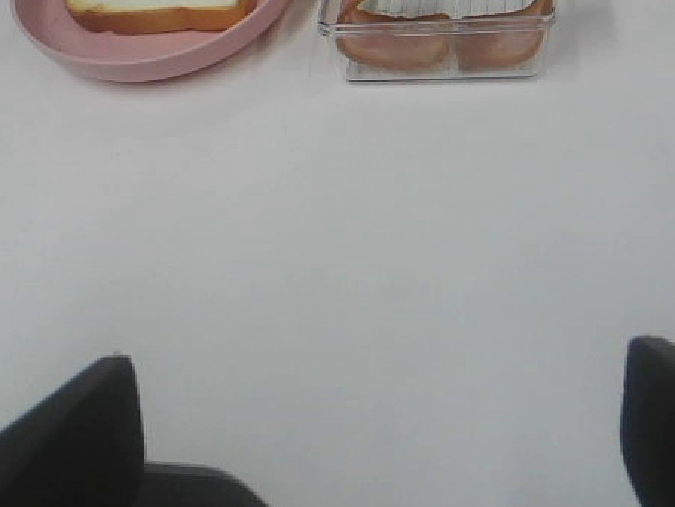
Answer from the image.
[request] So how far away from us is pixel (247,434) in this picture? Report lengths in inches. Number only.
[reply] 13.7
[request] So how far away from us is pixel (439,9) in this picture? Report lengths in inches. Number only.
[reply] 18.5
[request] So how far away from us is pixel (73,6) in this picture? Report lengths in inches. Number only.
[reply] 19.6
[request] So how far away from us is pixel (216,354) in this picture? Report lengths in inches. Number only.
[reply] 14.6
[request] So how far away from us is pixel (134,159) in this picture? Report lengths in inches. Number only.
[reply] 17.6
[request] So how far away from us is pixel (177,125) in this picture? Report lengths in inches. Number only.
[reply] 17.9
